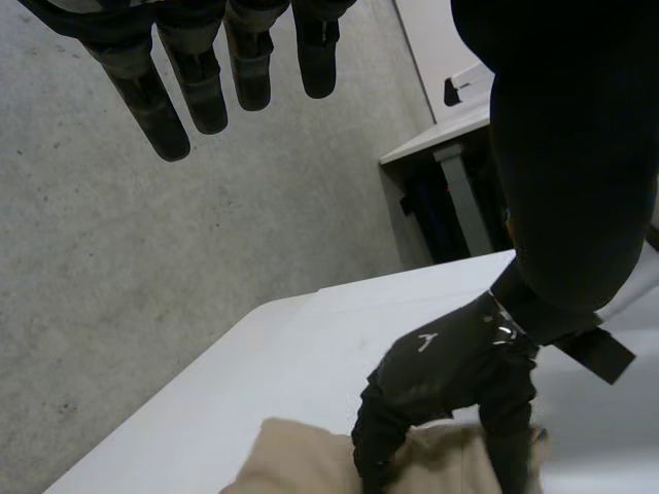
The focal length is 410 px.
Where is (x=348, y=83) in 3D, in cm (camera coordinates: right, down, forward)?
(7.4, -68.7, 166.1)

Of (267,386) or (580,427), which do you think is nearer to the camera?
(580,427)

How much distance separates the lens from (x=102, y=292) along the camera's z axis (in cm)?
66.9

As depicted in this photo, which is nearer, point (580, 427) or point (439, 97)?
point (580, 427)

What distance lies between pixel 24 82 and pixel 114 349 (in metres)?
0.452

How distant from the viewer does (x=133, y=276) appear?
0.719 meters

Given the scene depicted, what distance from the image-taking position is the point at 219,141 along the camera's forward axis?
0.972 m

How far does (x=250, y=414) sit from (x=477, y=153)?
1.556m

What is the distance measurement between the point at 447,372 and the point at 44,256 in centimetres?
62.9

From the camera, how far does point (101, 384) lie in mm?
636

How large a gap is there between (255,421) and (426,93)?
2344mm

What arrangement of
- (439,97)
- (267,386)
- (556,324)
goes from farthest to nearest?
1. (439,97)
2. (267,386)
3. (556,324)

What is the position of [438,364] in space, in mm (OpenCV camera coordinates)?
(64, 68, 239)

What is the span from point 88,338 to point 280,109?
2.754 ft

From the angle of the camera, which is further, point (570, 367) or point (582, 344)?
point (570, 367)

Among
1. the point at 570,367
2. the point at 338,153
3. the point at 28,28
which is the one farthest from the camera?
the point at 338,153

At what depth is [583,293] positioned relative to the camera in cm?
19.8

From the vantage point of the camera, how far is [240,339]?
783 millimetres

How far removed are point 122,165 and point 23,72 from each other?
0.638ft

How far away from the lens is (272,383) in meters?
0.556

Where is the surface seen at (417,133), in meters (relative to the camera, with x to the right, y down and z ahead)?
(0.494, -0.667, 2.294)

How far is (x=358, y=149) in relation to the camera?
1.597 m

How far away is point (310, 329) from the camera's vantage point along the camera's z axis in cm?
67.8
